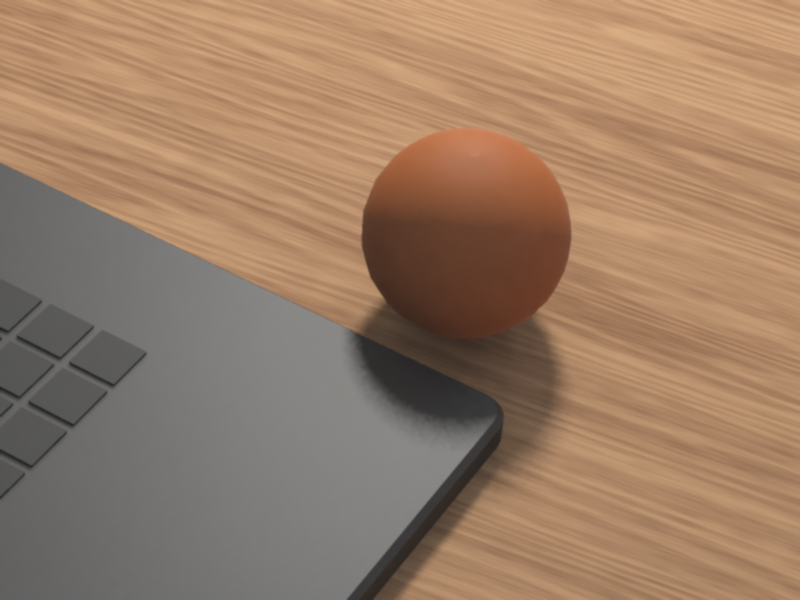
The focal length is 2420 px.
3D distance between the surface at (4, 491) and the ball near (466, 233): 14.8 cm
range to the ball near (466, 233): 69.0 cm
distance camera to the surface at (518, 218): 69.4 cm
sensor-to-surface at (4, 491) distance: 66.3 cm
